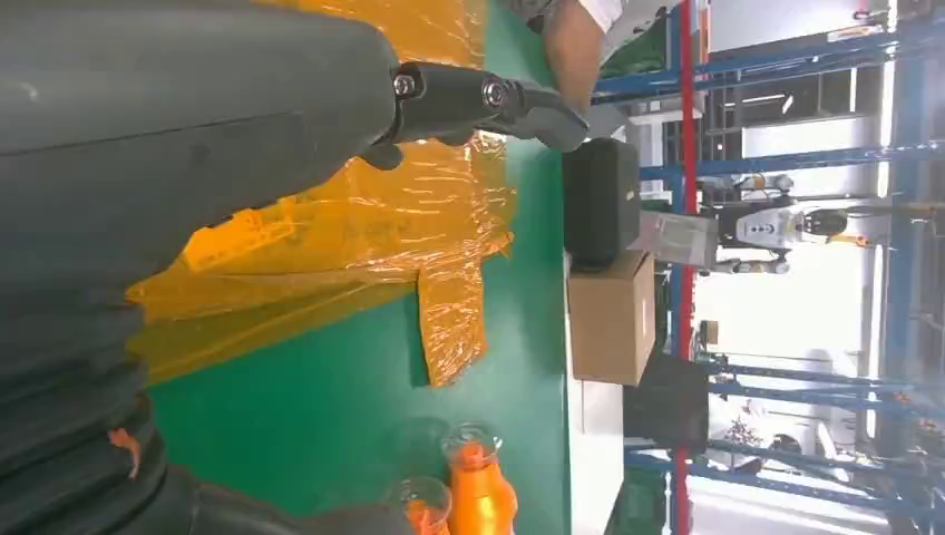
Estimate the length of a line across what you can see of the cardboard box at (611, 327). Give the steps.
Real size: about 21.3 cm
Edges: (611, 266), (611, 382)
Size in pixels = 382 - 266 = 116 px
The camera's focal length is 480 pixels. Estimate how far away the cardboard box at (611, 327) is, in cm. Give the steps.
Distance from the camera = focal length * real size / size in pixels = 480 * 21.3 / 116 = 88.1 cm
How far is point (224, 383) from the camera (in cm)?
27.5
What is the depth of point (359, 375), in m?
0.378
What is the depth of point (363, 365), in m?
0.383
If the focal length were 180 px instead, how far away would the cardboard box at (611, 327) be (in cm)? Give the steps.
Distance from the camera = focal length * real size / size in pixels = 180 * 21.3 / 116 = 33.1 cm
